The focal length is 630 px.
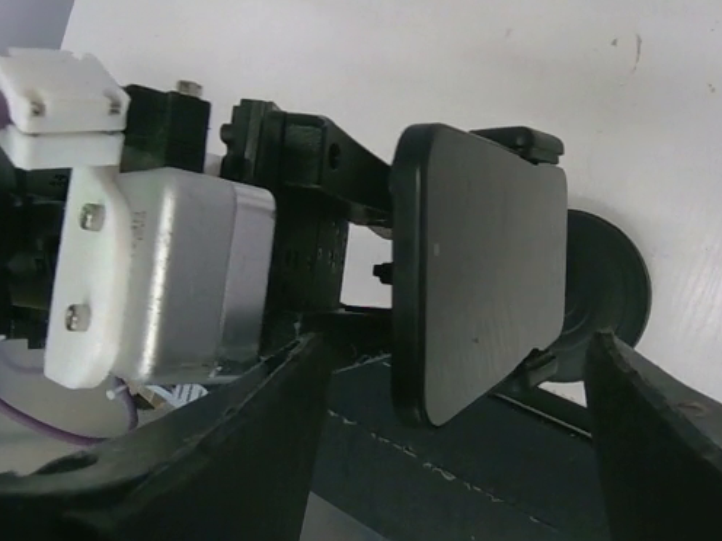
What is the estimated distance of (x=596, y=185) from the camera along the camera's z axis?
394 millimetres

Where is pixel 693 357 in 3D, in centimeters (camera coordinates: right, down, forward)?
(19.8, 5.2, 35.3)

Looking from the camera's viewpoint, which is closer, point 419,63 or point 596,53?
point 596,53

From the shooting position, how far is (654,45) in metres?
0.379

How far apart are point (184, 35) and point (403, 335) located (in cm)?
54.7

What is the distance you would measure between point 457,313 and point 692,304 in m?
0.247

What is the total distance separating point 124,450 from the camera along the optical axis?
0.306 feet

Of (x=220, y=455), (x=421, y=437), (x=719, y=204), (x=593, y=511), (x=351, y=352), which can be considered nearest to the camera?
(x=220, y=455)

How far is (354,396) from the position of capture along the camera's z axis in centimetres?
48.2

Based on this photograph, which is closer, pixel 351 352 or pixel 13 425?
pixel 351 352

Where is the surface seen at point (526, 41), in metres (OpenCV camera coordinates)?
(0.114, -0.163, 0.429)

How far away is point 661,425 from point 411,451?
1.255ft

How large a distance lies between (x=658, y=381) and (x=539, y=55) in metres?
0.370

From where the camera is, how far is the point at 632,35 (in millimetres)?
387

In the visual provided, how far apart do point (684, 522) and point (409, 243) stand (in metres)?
0.100

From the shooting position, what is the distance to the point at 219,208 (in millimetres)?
130

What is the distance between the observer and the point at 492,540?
0.414 meters

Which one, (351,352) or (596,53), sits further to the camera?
(596,53)

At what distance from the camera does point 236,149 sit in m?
0.184

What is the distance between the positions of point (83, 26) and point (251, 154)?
2.073 feet

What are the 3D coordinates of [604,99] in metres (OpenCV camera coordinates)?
(0.159, -0.114, 0.395)

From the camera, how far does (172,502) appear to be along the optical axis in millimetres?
72

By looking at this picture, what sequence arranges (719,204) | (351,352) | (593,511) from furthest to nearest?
(593,511) > (719,204) > (351,352)
